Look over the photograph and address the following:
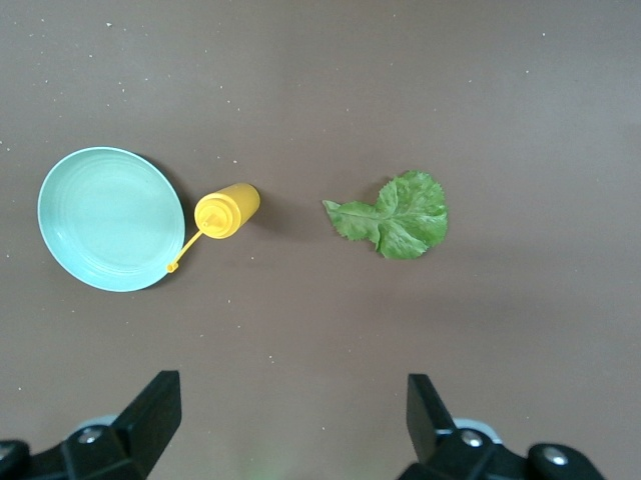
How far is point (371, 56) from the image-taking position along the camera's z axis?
48.6 centimetres

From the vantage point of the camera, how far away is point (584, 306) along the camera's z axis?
22.13 inches

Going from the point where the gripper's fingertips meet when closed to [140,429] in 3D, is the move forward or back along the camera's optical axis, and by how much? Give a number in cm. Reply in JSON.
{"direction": "back", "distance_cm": 4.7}

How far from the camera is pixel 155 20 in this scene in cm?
47.9

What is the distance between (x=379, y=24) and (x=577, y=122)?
0.287 m

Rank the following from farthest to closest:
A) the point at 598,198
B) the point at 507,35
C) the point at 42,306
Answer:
the point at 42,306, the point at 598,198, the point at 507,35

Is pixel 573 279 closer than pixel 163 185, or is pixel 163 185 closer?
pixel 163 185

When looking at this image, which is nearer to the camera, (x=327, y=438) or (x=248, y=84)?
(x=248, y=84)

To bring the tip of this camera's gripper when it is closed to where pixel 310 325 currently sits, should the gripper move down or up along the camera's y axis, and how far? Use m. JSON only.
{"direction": "down", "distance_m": 0.065}

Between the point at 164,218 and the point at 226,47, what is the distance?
0.782 feet

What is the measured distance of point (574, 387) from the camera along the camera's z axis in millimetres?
594

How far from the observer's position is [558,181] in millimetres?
519

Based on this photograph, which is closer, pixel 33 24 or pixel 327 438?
pixel 33 24

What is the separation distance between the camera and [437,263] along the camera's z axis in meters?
0.550

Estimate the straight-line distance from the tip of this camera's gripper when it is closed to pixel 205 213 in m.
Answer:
0.264

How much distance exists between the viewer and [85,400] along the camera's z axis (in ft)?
2.017

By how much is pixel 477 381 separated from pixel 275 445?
337mm

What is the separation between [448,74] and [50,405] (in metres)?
0.775

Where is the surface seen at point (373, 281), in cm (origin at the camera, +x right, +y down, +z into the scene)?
(7.2, 5.7, 55.8)

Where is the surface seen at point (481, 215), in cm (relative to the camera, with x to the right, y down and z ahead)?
(21.8, -3.6, 53.3)

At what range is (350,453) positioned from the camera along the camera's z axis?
62.9 centimetres

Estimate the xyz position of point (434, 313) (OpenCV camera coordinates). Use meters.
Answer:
(0.163, 0.106, 0.568)

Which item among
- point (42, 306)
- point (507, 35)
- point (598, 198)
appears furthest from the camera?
point (42, 306)

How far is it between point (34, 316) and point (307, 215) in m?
0.444

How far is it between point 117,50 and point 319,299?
424 millimetres

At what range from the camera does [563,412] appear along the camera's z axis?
60.5cm

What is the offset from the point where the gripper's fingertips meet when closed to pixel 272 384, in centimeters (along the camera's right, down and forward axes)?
(-6.7, 16.3, 43.7)
